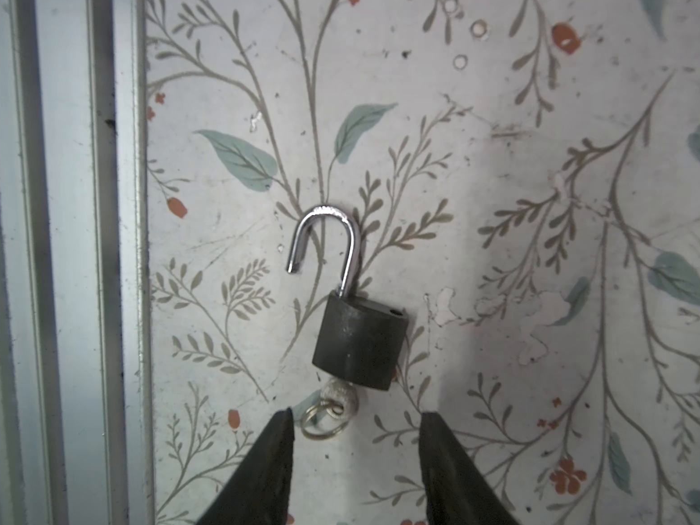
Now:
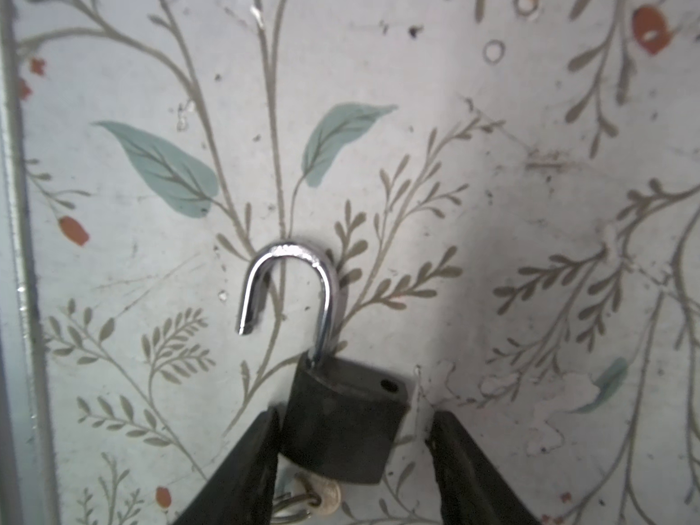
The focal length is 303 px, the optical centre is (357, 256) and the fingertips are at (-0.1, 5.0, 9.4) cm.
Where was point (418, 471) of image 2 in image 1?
[434, 384]
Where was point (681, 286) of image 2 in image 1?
[620, 216]
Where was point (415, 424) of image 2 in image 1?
[428, 342]
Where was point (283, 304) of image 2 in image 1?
[323, 251]
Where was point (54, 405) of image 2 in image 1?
[155, 343]
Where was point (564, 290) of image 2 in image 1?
[530, 226]
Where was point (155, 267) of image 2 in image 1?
[232, 230]
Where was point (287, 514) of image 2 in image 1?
[327, 427]
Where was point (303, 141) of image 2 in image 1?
[334, 132]
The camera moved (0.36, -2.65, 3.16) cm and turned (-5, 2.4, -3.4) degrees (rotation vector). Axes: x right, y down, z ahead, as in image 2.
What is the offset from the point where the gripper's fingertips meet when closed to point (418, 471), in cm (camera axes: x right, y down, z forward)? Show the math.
Same point in image 1: (434, 384)
Lens distortion: small
Corrected for the turn = (434, 384) rotated by (5, -2.4, 3.4) degrees = (412, 357)
Disparity in y = 357 − 471 = -114 px
Pixels from centre = 357 − 256 = 101 px
Depth = (focal length × move down − pixels from centre × move ahead) / disparity = (303 × (-2.65) − 101 × 3.16) / (-114) = (-802.95 − 319.16) / (-114) = -1122.11 / (-114) = 9.8 cm
Right of the camera ≈ 2.0 cm
Down from the camera ≈ 6.5 cm
From the fingertips = (right, down, depth) − fingertips = (2.0, 6.5, 9.8) − (-0.1, 5.0, 9.4) = (2.1, 1.5, 0.4) cm
Would closing now pinch that exact spot? maybe
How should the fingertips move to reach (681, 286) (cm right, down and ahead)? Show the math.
Same point in image 1: (620, 216)
Lens distortion: small
Corrected for the turn = (620, 216) rotated by (5, -2.4, 3.4) degrees = (604, 206)
Disparity in y = 206 − 286 = -80 px
Pixels from centre = 206 − 256 = -50 px
Depth = (focal length × move down − pixels from centre × move ahead) / disparity = (303 × (-2.65) − (-50) × 3.16) / (-80) = (-802.95 − (-158)) / (-80) = -644.95 / (-80) = 8.1 cm
Right of the camera = (x − centre x) × depth / focal length = (681 − 357) × 8.1 / 303 = 8.7 cm
Down from the camera = (y − centre y) × depth / focal length = (286 − 256) × 8.1 / 303 = 0.8 cm
From the fingertips = (right, down, depth) − fingertips = (8.7, 0.8, 8.1) − (-0.1, 5.0, 9.4) = (8.8, -4.2, -1.3) cm
Would closing now pinch that exact spot? no
